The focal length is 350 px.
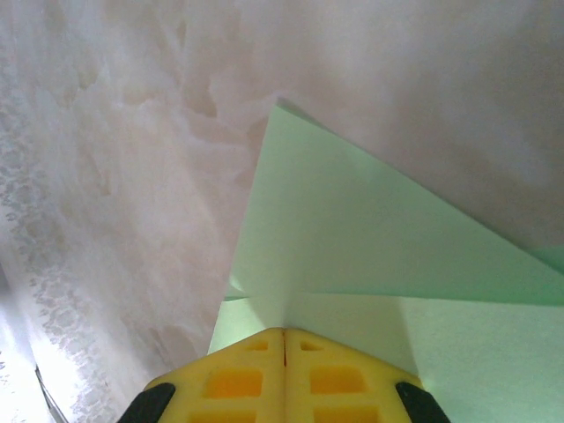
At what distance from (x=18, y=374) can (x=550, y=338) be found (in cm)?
76.6

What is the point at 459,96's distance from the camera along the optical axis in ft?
0.166

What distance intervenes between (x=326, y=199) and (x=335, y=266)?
15 mm

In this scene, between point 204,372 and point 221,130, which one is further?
point 221,130

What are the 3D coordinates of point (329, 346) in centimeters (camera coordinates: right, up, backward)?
(1.1, -3.0, -7.8)

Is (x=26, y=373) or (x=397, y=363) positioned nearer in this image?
(x=397, y=363)

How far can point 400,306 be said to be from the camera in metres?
0.067

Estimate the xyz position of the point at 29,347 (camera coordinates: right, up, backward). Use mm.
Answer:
(-433, -227, -587)

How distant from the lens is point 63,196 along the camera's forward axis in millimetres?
198

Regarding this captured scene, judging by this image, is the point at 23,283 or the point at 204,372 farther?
the point at 23,283

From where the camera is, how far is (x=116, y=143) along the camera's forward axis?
13.2cm

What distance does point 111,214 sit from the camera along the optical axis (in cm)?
15.6

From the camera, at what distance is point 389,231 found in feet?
0.209

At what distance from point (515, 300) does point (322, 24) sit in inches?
2.22

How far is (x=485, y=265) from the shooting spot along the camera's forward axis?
2.14 inches

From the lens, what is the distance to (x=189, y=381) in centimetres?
6.4

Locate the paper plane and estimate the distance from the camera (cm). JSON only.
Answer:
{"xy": [370, 239], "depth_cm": 6.7}

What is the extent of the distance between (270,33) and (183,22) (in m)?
0.030
